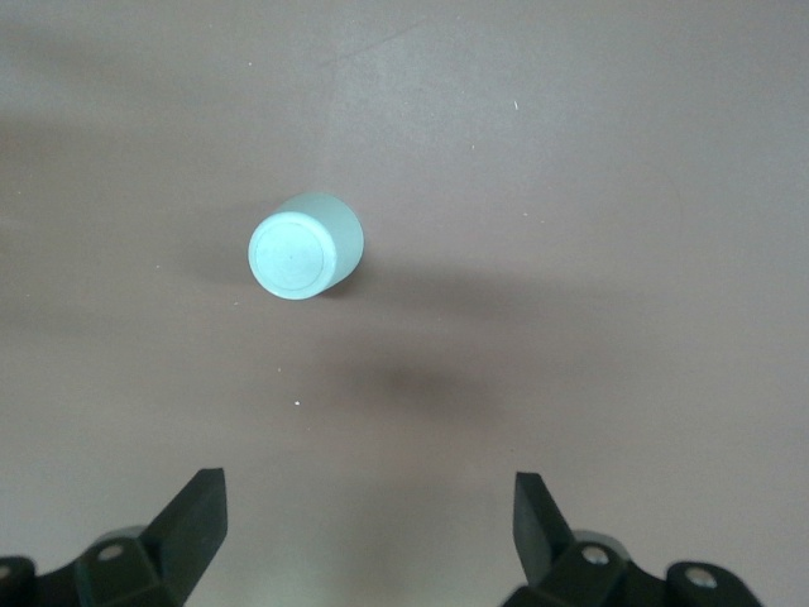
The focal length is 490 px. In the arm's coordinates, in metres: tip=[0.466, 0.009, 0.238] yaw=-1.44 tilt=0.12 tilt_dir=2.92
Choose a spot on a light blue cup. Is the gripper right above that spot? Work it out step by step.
Light blue cup: at (307, 245)
Where the gripper would land: (403, 310)
Offset right in the image ≈ -0.055 m
Offset up in the image ≈ 0.063 m
Image right, in the arm's axes = (cos(yaw), sin(yaw)) = (cos(-1.44), sin(-1.44)) = (0.130, -0.991)
Image up, in the arm's axes = (-sin(yaw), cos(yaw)) = (0.991, 0.130)
Move = offset right · image right + offset up · image up = -0.055 · (0.130, -0.991) + 0.063 · (0.991, 0.130) = (0.055, 0.063) m
Goal = tip + move = (0.466, 0.009) + (0.055, 0.063) = (0.521, 0.072) m
Length of the move = √(0.055² + 0.063²) = 0.084 m
Lined up (within 0.02 m)? 0.084 ≥ 0.02, so no
